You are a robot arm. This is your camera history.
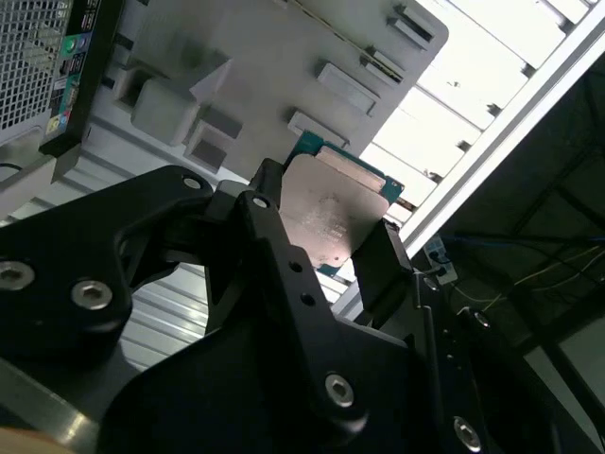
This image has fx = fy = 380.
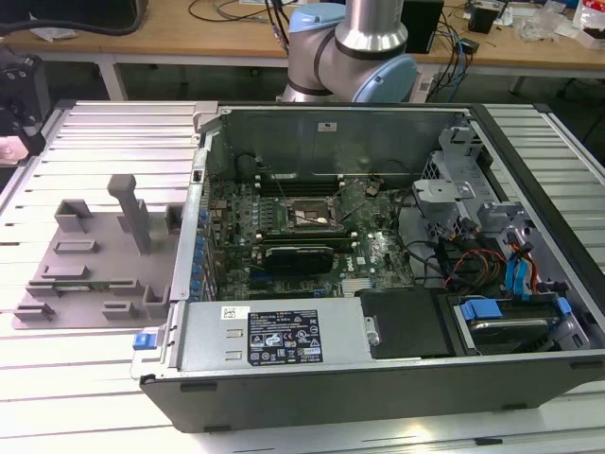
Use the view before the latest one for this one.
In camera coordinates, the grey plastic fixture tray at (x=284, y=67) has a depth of 317 mm.
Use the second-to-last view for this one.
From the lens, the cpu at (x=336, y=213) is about 146 mm away.
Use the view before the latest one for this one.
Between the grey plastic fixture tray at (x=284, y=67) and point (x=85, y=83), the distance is 171 mm.
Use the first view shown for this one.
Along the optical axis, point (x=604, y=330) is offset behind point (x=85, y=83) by 819 mm.
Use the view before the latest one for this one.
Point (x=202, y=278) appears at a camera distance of 448 mm.
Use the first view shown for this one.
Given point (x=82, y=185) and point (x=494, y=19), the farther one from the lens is point (x=82, y=185).
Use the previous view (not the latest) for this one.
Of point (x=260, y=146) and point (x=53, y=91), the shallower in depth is point (x=53, y=91).
